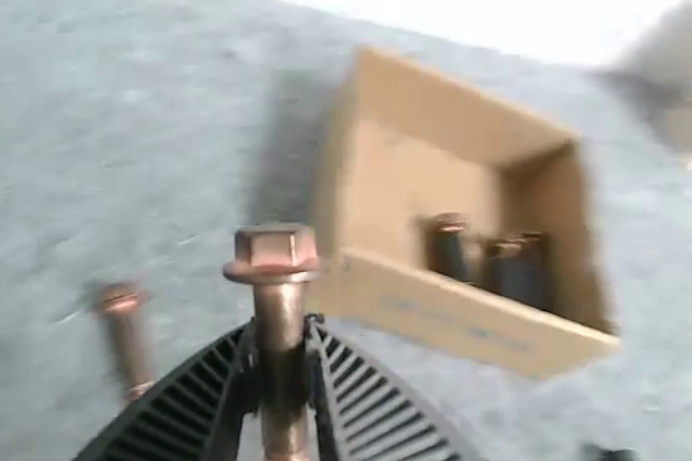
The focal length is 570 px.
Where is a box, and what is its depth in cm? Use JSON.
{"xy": [422, 145], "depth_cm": 38.0}
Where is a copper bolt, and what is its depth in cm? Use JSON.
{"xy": [275, 255], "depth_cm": 10.7}
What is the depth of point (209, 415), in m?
0.099
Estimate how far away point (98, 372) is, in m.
0.239
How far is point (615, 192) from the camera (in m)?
0.435
